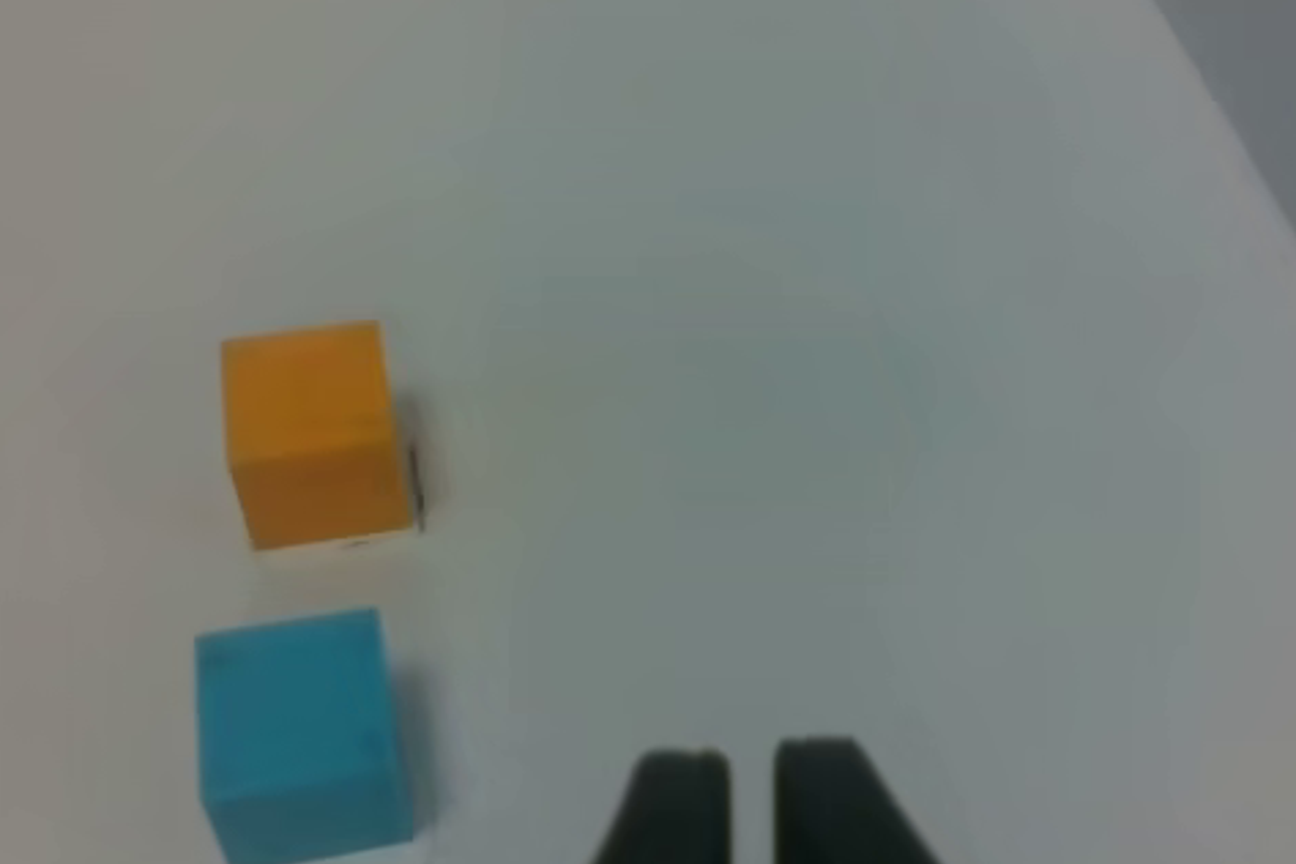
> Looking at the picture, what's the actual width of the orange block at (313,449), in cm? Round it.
About 4 cm
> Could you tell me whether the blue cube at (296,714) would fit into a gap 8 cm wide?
Yes
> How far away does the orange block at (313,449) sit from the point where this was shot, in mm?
About 410 mm
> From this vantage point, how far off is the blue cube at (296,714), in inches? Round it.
About 14 in
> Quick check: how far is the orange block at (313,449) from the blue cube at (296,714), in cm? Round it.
About 7 cm
